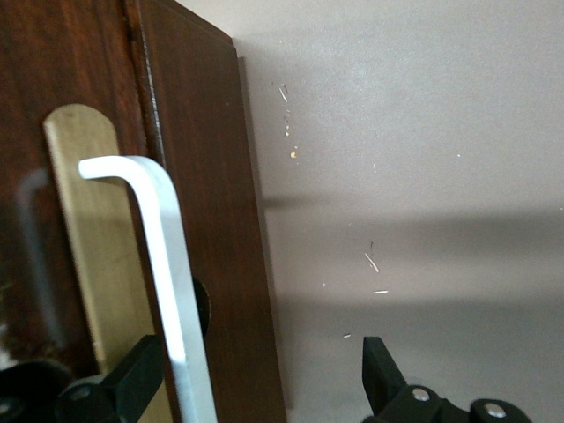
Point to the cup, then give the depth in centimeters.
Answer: This photo doesn't show any cup.
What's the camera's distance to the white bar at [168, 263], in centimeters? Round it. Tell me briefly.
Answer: 12 cm, roughly.
